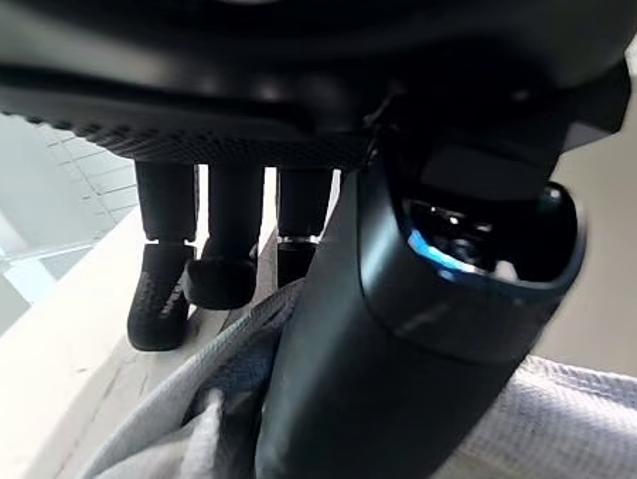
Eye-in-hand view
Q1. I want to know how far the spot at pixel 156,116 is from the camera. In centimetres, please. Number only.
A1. 6.5

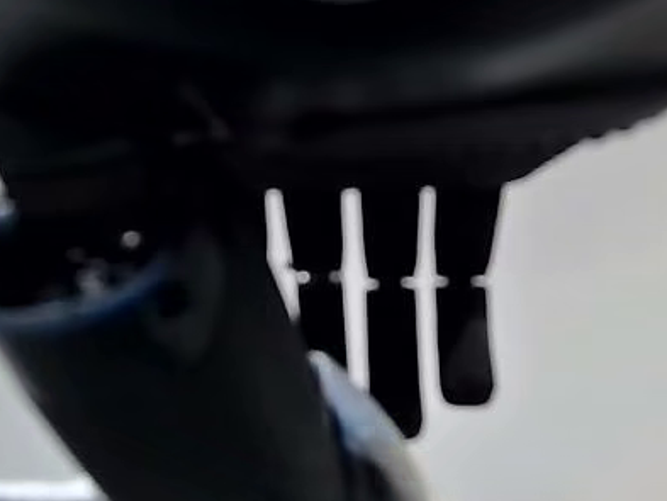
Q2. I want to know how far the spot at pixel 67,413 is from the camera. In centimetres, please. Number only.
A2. 6.4

